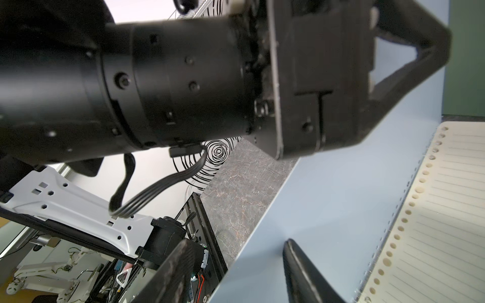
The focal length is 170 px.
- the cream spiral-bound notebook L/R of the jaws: Right.
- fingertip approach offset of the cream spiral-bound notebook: 1.4 inches.
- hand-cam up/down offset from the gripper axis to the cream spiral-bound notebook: Down: 2.7 inches.
